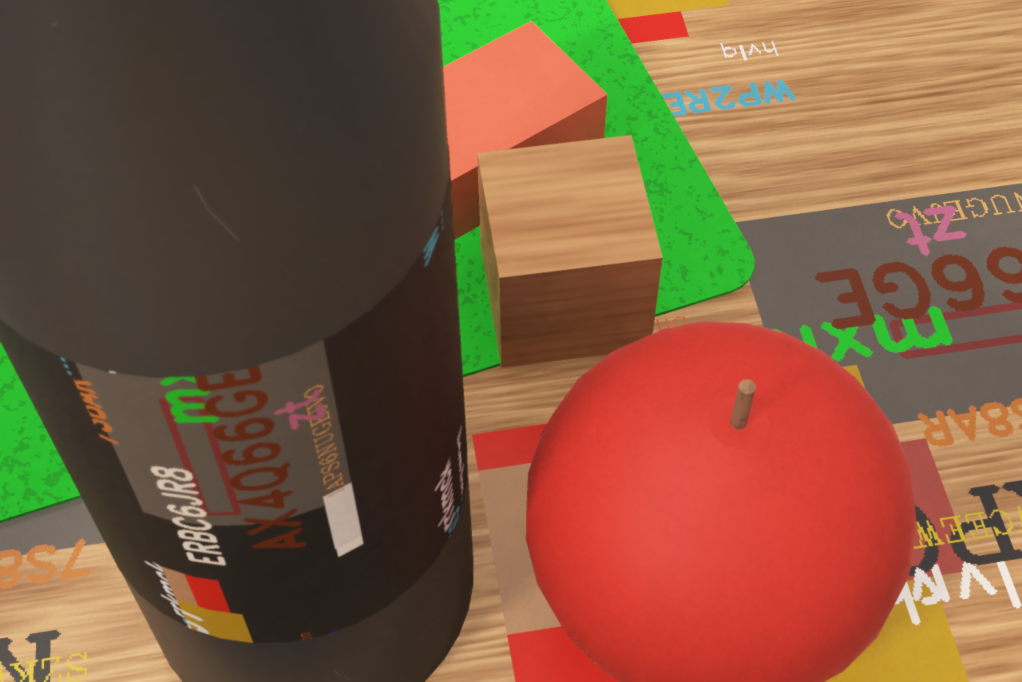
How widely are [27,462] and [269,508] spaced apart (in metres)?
0.116

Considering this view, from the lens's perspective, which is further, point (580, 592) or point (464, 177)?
point (464, 177)

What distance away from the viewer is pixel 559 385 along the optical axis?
0.980 feet

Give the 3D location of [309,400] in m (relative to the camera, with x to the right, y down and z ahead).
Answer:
(-0.024, 0.007, 0.174)

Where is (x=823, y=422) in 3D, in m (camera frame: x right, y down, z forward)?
(0.048, 0.012, 0.227)

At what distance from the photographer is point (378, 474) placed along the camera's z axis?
0.197 meters

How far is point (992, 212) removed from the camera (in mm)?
323

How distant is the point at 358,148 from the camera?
0.149m

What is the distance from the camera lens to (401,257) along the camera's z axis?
6.63 inches

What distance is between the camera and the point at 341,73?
145 mm

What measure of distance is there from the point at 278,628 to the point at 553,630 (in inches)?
2.54

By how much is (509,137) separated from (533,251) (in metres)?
0.040

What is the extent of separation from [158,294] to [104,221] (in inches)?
0.44

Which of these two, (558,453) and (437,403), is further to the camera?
(558,453)

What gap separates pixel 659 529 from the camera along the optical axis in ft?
0.724

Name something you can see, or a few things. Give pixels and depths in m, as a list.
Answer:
- cube (567,249): 0.278 m

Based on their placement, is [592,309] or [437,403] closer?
[437,403]

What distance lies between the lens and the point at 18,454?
29.0cm
